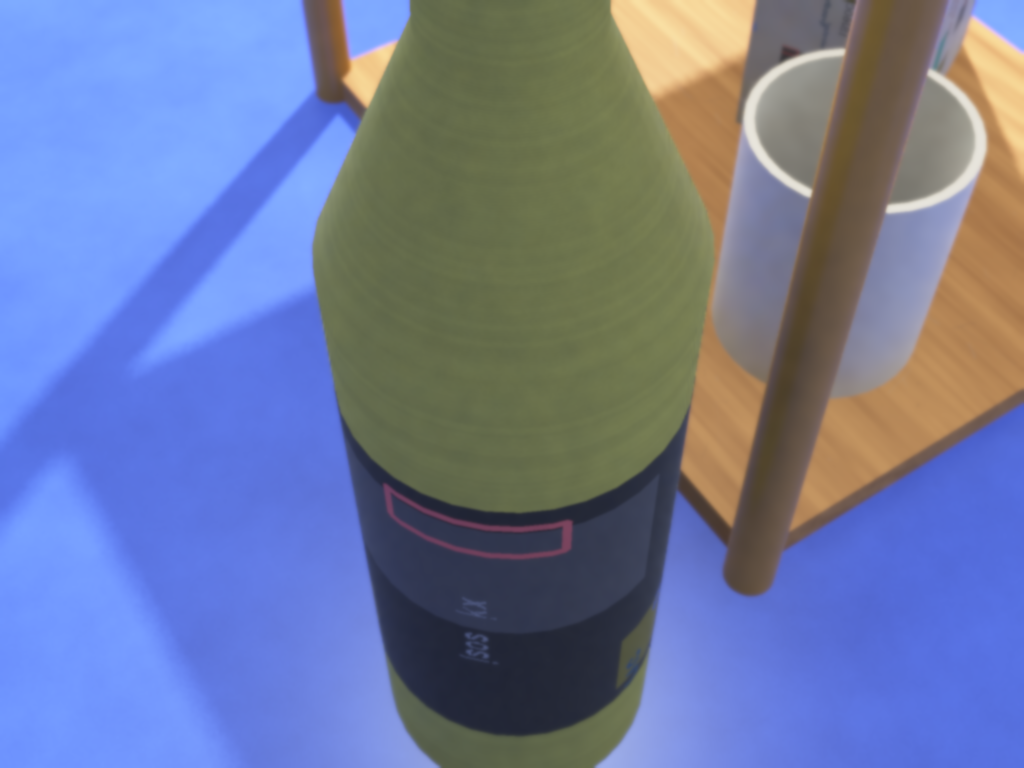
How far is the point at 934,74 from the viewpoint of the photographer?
1.352 feet

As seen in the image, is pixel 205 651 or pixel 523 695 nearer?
pixel 523 695

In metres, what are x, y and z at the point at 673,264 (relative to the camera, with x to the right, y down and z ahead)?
(0.028, -0.021, 0.235)

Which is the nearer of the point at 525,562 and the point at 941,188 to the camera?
the point at 525,562

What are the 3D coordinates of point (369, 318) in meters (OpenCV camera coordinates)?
(-0.025, -0.011, 0.235)

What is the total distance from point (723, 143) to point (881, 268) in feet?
0.460

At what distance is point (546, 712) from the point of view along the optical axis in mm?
339

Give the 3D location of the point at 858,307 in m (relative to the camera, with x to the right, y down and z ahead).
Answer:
(0.105, -0.023, 0.410)

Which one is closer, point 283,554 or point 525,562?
point 525,562

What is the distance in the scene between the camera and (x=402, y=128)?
0.712ft

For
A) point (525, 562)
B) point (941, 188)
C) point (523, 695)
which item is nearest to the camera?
point (525, 562)

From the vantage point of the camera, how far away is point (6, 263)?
1.651 feet

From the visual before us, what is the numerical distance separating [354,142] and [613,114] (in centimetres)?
4.9

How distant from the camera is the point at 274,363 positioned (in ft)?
1.555

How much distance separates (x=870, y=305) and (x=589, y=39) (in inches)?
9.00

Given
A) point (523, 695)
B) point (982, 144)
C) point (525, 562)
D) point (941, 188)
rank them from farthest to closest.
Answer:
point (941, 188)
point (982, 144)
point (523, 695)
point (525, 562)

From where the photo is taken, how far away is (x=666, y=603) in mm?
416

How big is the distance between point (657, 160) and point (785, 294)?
197mm

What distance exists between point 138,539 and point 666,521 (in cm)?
20.1

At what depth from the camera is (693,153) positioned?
518 mm

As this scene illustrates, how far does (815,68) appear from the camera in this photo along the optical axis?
0.420m

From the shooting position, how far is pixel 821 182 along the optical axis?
28.3 centimetres

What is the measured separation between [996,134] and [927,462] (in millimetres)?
153
